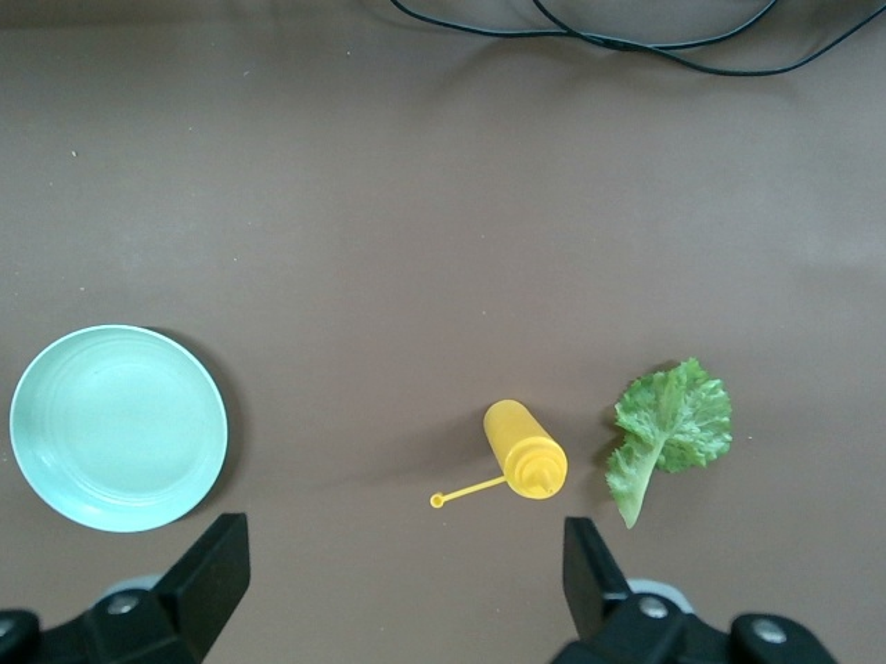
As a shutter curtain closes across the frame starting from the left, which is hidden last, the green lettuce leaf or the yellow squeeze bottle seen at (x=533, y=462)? the green lettuce leaf
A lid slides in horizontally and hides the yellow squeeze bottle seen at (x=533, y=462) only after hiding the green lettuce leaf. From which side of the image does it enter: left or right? right
